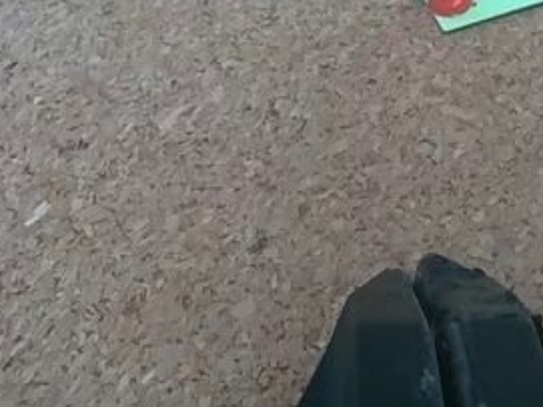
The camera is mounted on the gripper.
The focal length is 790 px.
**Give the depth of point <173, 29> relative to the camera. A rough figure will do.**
14 centimetres

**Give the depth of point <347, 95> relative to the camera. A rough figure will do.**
13 centimetres

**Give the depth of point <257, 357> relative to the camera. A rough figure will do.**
10 centimetres

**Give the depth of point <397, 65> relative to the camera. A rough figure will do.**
13 centimetres

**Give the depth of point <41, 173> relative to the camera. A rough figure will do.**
13 centimetres

